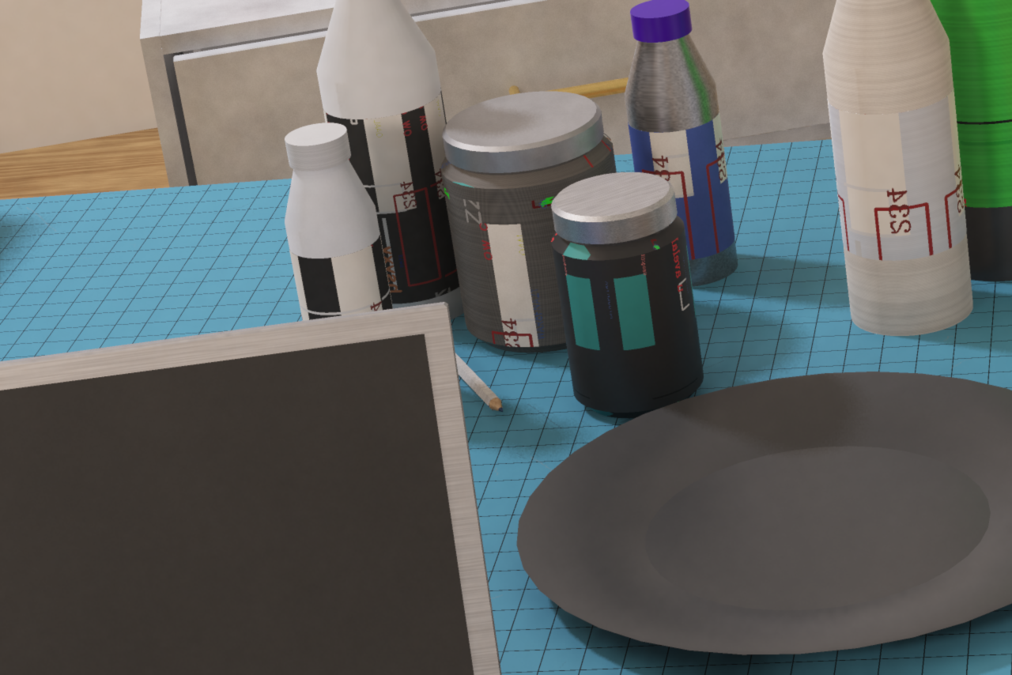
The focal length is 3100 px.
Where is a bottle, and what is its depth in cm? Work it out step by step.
Pixel: (681, 133)
Opposite edges: (632, 148), (722, 137)
Size in pixels = √((722 − 632)² + (148 − 137)²) = 91 px
Real size ≈ 4.6 cm
Distance from the camera = focal length × real size / size in pixels = 3100 × 4.6 / 91 = 156.7 cm
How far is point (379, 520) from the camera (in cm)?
107.2
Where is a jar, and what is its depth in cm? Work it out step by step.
Pixel: (514, 209)
Opposite edges: (516, 94), (557, 349)
Size in pixels = √((557 − 516)² + (349 − 94)²) = 258 px
Real size ≈ 13.2 cm
Distance from the camera = focal length × real size / size in pixels = 3100 × 13.2 / 258 = 158.6 cm
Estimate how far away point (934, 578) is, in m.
1.274
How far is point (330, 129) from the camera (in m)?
1.487
